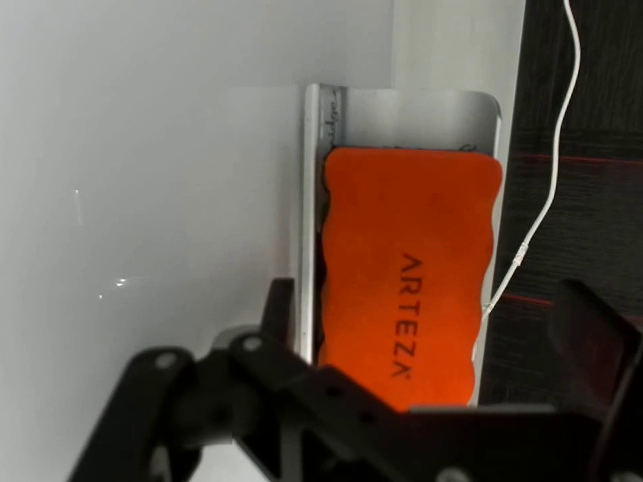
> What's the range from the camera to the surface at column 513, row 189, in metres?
1.101m
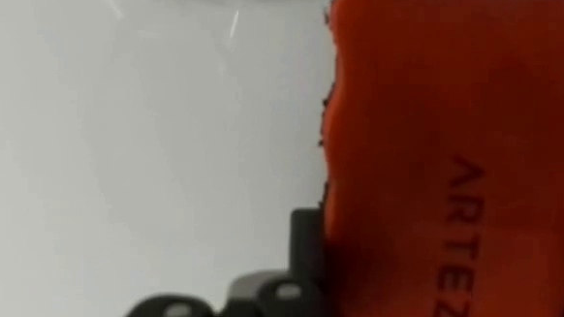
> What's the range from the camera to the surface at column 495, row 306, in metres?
0.142m
